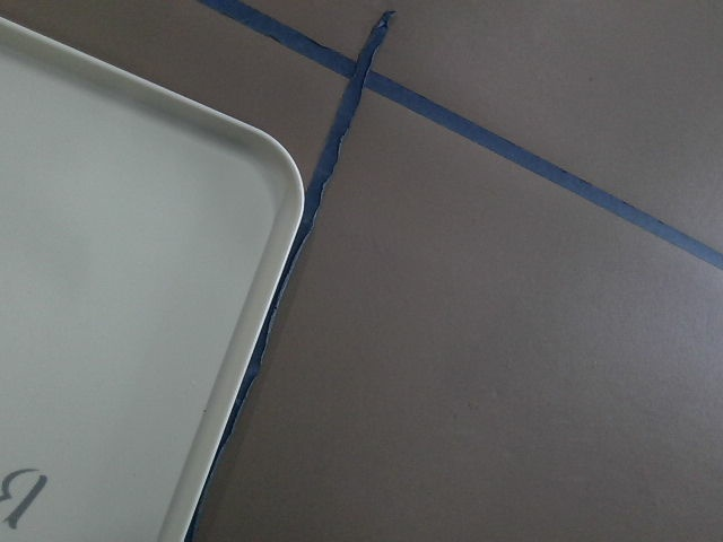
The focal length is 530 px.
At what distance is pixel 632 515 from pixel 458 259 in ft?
0.689

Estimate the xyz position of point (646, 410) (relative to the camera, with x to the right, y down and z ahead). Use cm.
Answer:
(18.6, 8.9, 34.3)

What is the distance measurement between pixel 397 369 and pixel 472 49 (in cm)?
18.6

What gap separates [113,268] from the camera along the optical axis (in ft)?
0.793

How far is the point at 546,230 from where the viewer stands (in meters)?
0.316

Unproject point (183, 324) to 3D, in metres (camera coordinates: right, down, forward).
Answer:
(-0.085, 0.024, 0.252)

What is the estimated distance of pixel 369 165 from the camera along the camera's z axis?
0.281 metres

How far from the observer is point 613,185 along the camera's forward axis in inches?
13.01

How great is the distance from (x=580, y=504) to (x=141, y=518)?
0.255 meters

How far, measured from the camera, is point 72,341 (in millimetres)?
237

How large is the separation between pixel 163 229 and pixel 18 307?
0.070 meters

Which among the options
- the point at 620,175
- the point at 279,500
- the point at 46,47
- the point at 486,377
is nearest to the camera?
the point at 46,47

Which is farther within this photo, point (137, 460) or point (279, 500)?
point (279, 500)

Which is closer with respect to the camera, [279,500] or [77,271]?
[77,271]

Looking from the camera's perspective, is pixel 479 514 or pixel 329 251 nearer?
pixel 329 251

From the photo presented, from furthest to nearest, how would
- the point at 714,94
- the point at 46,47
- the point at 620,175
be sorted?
1. the point at 714,94
2. the point at 620,175
3. the point at 46,47

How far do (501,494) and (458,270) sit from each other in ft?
0.445

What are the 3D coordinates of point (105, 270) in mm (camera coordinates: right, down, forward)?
(-118, -2, 241)

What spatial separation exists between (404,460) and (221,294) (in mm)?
136

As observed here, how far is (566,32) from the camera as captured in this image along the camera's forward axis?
1.040 feet

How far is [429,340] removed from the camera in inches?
11.58

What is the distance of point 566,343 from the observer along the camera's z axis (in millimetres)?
322

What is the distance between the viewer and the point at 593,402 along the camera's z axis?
329 millimetres
